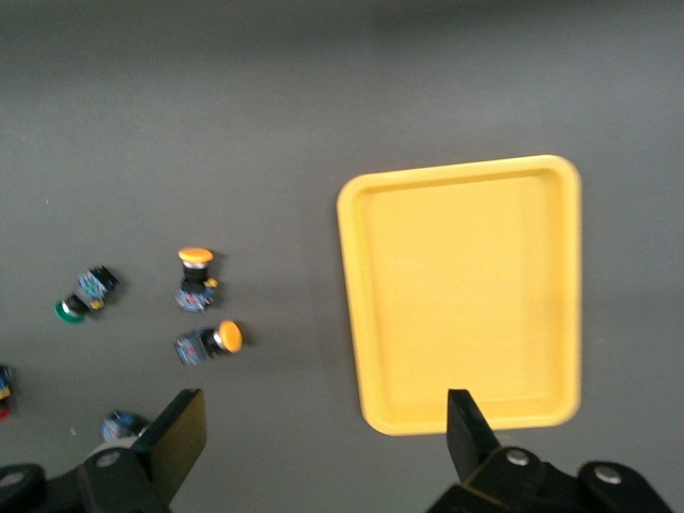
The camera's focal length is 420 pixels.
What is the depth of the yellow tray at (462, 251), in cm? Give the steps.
Actual span: about 26.9 cm
Edges: (349, 305), (579, 288)
Apparent span = sqrt((579 - 349)^2 + (305 - 288)^2) = 231 px
Depth = focal length * actual span / apparent span = 420 * 26.9 / 231 = 48.9 cm
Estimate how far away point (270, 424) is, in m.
0.582
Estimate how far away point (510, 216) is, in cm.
48.7
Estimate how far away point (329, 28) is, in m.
0.463
